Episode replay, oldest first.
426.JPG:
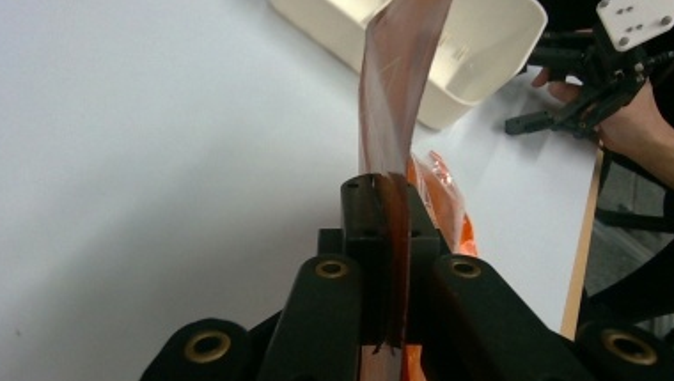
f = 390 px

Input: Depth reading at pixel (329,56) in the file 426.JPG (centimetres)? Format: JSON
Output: {"answer_cm": 36.8}
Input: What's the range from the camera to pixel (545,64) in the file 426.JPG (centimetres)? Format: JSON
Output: {"answer_cm": 41.3}
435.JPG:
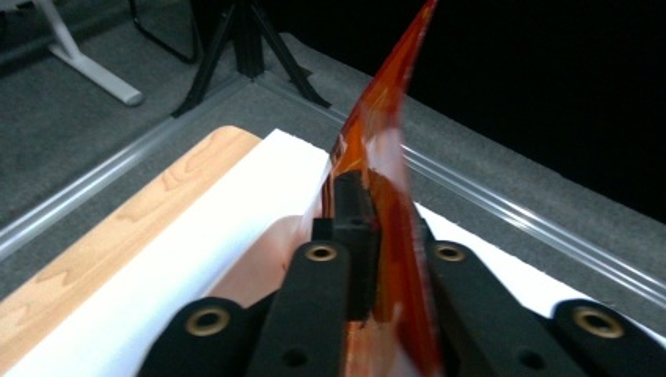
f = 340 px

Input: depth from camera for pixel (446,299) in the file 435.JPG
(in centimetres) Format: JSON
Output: {"answer_cm": 6.1}
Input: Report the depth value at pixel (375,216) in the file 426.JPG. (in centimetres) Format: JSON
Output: {"answer_cm": 9.1}
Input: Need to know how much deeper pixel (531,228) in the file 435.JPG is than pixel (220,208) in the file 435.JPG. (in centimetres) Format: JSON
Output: {"answer_cm": 76.2}
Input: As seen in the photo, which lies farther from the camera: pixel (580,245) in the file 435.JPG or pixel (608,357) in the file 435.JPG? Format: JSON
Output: {"answer": "pixel (580,245) in the file 435.JPG"}
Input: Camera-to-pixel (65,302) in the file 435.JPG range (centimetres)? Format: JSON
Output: {"answer_cm": 29.0}
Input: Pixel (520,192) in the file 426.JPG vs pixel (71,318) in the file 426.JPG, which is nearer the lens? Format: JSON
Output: {"answer": "pixel (71,318) in the file 426.JPG"}
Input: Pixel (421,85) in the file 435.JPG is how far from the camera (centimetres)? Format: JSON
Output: {"answer_cm": 121.7}
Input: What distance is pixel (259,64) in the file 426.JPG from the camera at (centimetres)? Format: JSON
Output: {"answer_cm": 33.4}
